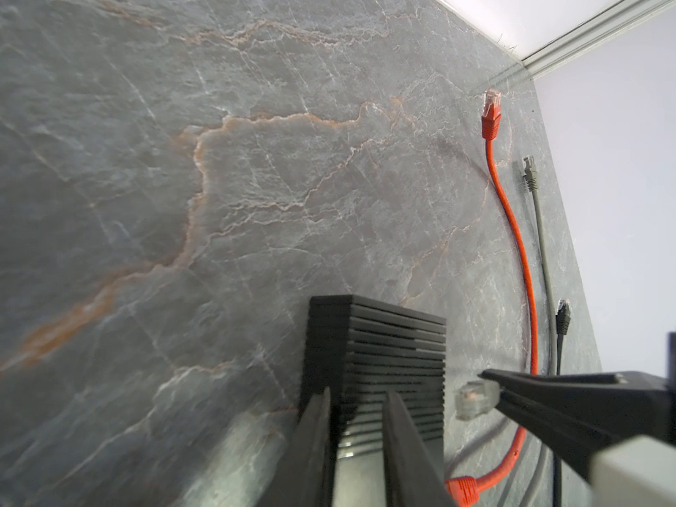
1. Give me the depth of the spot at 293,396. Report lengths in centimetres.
11.5 centimetres
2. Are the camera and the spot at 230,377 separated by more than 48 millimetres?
yes
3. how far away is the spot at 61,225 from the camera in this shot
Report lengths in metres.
0.081 metres
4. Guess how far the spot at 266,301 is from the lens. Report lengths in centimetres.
11.4 centimetres
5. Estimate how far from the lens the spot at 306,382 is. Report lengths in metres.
0.114 metres
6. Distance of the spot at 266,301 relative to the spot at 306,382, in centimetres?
3.4 centimetres
